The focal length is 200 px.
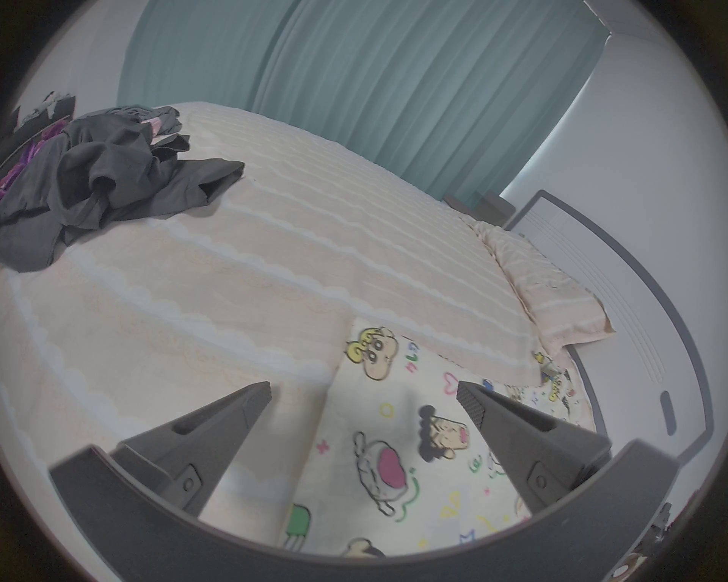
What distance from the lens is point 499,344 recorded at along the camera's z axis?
10.72 inches

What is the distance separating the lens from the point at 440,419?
0.440 ft

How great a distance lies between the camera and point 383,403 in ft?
0.409

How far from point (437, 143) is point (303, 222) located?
128.1 centimetres

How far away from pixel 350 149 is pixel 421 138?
1.469ft

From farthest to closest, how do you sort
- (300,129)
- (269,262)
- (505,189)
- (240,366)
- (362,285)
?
(505,189) > (300,129) > (362,285) > (269,262) > (240,366)

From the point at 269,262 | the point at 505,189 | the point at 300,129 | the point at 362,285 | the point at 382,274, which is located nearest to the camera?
the point at 269,262

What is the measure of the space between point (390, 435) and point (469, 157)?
62.17 inches

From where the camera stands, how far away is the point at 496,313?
0.343 metres

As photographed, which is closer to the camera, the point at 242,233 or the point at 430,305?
the point at 242,233

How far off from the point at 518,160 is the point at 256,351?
1.827 meters

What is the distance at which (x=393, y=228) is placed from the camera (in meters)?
0.364

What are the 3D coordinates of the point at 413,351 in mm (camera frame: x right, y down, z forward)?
(45, 54, 167)

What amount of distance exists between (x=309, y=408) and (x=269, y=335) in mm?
56

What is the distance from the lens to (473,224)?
0.832 m

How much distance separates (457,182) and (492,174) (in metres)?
0.296

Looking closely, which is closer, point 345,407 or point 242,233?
point 345,407

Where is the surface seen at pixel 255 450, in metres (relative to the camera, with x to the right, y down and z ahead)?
(-0.058, 0.087, 0.080)

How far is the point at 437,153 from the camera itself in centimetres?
106.9

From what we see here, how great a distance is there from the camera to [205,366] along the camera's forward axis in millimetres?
95

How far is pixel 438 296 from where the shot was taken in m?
0.272

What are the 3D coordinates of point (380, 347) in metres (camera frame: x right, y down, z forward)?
(0.014, 0.045, 0.153)

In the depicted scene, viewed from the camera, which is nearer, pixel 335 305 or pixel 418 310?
pixel 335 305
